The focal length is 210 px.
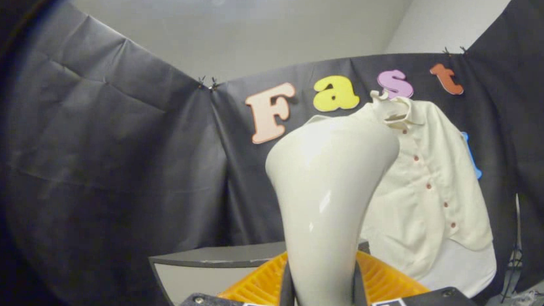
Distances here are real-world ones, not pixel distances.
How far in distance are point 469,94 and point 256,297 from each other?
1.520 meters

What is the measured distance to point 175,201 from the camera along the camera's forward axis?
2.702 feet

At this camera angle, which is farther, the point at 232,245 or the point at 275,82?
the point at 275,82

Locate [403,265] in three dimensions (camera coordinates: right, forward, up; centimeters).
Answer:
(29.5, 37.3, -31.4)

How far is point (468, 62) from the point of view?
0.921 meters

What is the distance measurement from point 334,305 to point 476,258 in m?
0.578

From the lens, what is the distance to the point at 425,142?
513mm

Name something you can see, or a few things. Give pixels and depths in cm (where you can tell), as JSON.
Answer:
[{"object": "orange basket", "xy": [388, 284], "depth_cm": 7.3}, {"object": "garment steamer", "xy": [325, 202], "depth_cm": 10.0}, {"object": "shirt", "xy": [436, 195], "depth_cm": 43.1}, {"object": "counter", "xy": [209, 255]}]

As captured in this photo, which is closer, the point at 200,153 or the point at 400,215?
the point at 400,215

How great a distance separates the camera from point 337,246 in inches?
3.66

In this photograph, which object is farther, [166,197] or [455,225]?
[166,197]

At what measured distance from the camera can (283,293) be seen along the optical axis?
3.19 inches

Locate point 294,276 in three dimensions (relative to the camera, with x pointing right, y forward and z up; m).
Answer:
(0.008, 0.098, -0.077)

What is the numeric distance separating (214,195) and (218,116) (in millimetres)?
472

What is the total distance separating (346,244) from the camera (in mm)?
94

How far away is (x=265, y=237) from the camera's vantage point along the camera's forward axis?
33.81 inches

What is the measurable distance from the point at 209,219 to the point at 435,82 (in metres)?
1.527

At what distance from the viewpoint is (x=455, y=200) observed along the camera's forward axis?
16.06 inches
